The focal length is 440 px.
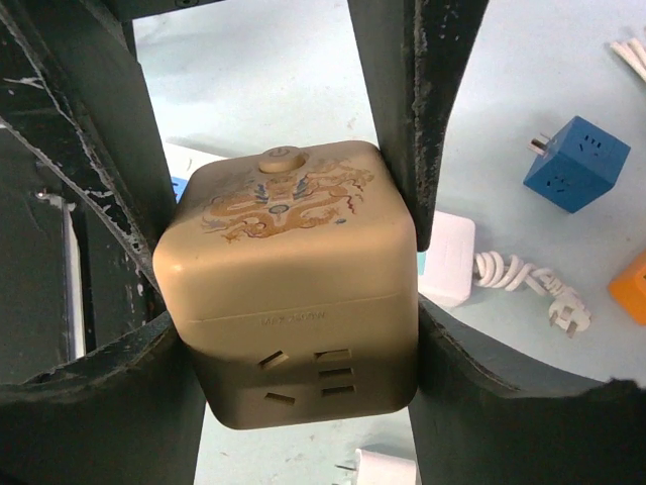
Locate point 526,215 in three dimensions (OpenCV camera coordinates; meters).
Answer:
(0.205, -0.027, 0.445)

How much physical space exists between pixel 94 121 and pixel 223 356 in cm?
5.6

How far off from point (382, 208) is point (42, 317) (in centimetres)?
35.2

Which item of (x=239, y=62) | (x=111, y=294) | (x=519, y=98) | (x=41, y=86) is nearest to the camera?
(x=41, y=86)

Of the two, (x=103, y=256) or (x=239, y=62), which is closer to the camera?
(x=103, y=256)

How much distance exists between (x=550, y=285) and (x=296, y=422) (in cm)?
36.6

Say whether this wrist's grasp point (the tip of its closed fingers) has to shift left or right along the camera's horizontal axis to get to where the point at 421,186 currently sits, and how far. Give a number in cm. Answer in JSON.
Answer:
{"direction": "right", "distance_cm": 2.8}

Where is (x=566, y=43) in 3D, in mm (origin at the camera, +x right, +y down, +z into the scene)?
(304, -248, 549)

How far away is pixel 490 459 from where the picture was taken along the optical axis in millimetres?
70

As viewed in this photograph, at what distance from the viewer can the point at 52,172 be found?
1.259 feet

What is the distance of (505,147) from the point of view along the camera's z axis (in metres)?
0.475

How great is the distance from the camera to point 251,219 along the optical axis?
9.5 cm

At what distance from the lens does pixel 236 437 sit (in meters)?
0.333

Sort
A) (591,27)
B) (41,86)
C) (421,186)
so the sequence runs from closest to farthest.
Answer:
(41,86) → (421,186) → (591,27)

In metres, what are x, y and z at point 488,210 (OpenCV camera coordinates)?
(0.165, -0.032, 0.441)

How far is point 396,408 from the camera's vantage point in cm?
11.3

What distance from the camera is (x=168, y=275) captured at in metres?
0.088

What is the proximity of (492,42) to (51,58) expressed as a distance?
22.40 inches

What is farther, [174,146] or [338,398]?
[174,146]

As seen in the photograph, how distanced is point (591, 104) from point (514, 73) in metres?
0.097

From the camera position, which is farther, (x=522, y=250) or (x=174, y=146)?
(x=522, y=250)

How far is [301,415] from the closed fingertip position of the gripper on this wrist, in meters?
0.046

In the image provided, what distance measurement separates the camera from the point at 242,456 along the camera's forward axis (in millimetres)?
329

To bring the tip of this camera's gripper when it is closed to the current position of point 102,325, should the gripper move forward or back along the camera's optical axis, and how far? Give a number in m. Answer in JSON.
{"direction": "forward", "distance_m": 0.198}

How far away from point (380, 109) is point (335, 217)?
3.0 centimetres

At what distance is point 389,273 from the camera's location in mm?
89

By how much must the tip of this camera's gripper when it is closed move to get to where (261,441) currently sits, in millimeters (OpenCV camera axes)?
(-41, 136, 186)
